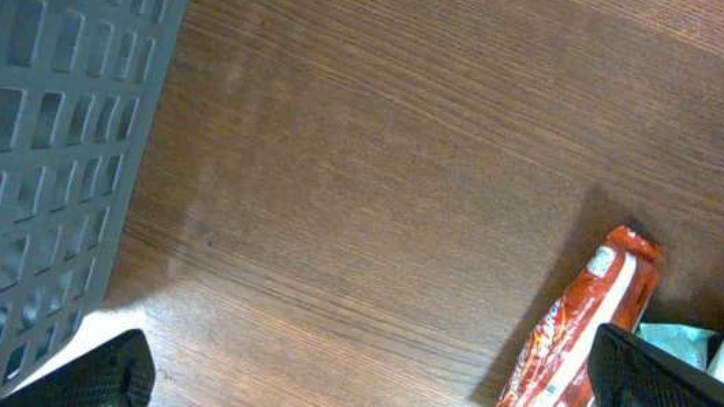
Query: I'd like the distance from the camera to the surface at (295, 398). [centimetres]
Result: Depth: 34.8 cm.
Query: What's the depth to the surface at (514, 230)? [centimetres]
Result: The surface at (514, 230) sits about 30.9 cm away.
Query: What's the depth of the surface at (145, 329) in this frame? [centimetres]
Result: 35.4 cm.
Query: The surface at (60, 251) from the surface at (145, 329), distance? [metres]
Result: It comes to 0.109 m.
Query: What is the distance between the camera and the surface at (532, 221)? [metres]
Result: Somewhere near 0.307 m.
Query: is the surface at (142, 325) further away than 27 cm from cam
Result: Yes.
